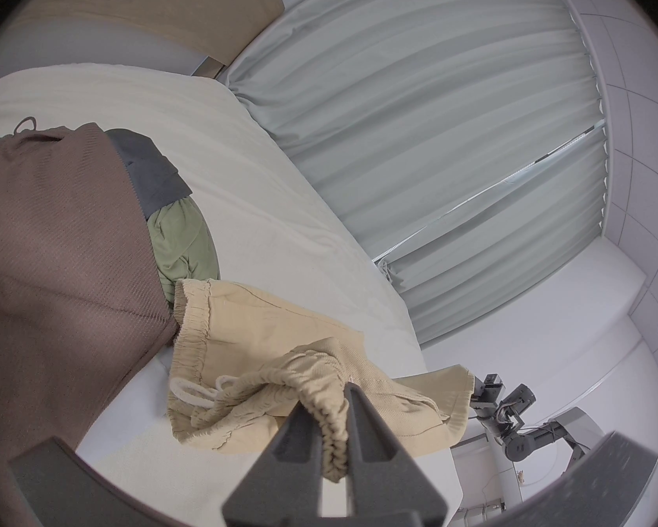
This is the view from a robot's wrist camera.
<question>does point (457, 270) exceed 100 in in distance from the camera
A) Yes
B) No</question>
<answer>B</answer>
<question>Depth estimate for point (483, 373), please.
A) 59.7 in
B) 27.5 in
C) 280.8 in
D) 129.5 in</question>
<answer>A</answer>
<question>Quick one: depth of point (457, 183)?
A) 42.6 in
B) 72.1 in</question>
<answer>A</answer>
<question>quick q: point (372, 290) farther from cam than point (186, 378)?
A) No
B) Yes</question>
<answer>B</answer>
